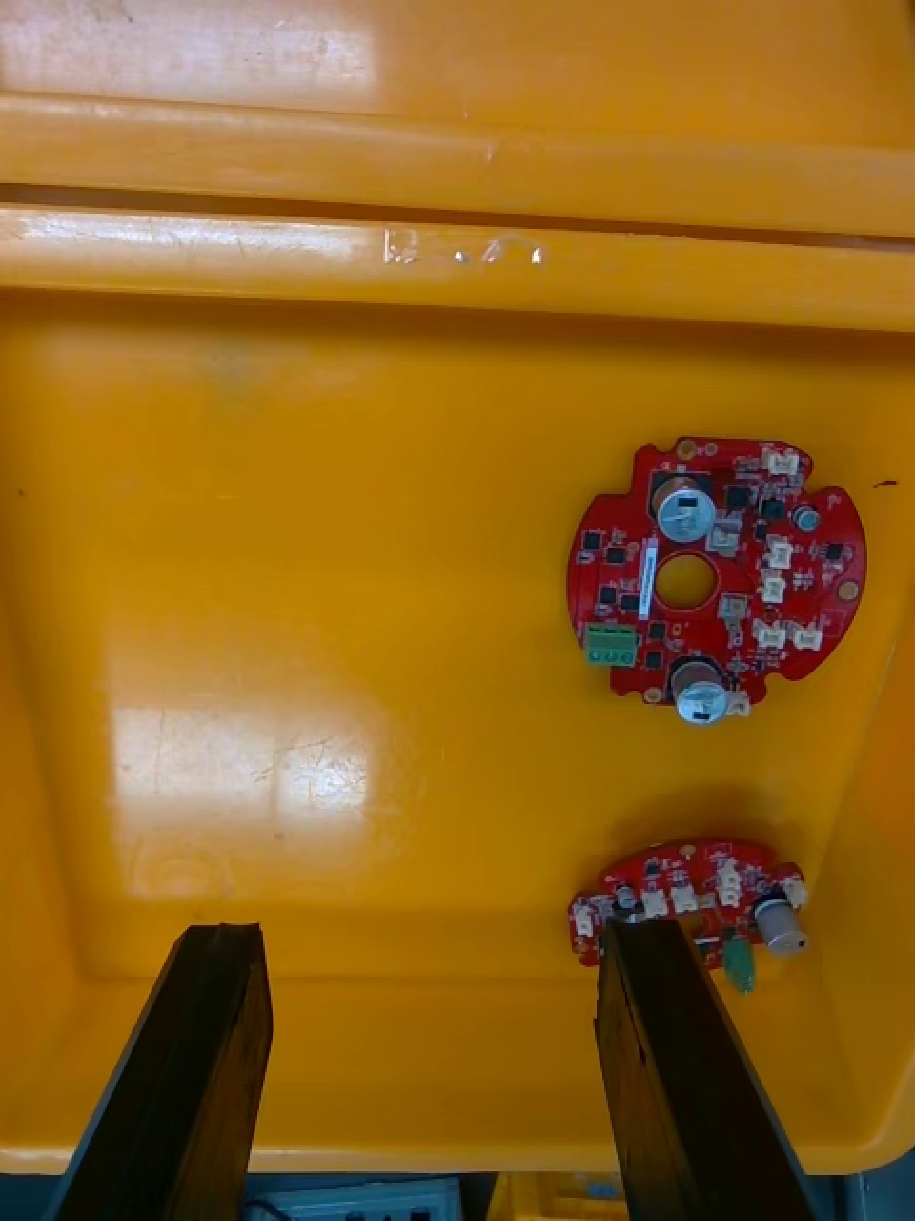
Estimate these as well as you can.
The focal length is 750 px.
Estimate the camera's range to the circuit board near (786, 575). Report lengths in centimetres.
23
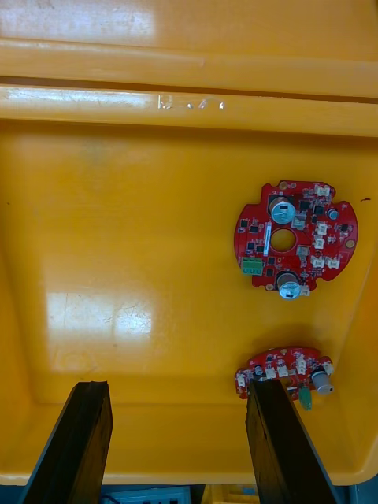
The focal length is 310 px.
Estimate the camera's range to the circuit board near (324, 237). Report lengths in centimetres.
23
